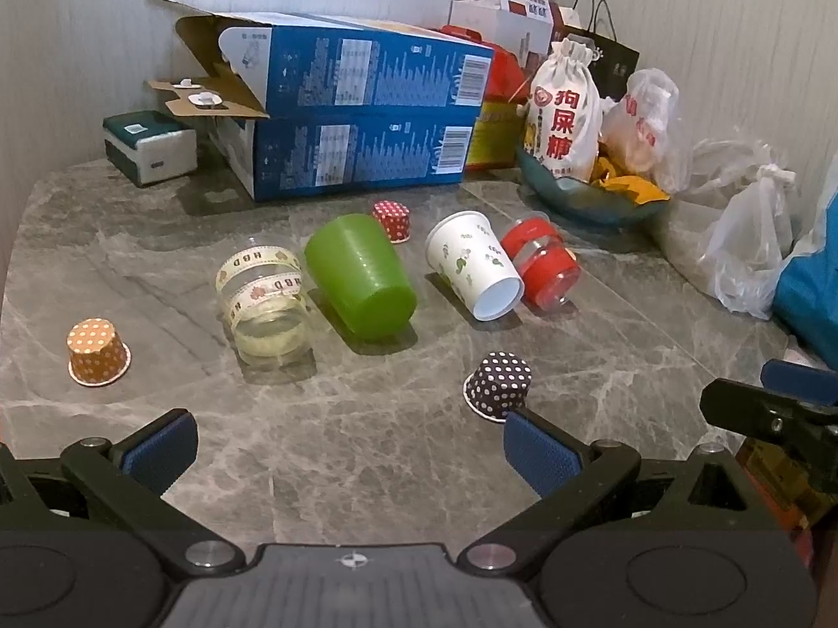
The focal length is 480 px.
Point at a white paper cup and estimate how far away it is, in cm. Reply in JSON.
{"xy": [464, 253], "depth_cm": 39.4}
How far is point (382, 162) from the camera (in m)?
0.58
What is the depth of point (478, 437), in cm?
30.5
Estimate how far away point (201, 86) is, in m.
0.56
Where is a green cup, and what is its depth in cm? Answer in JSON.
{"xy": [351, 256], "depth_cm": 35.5}
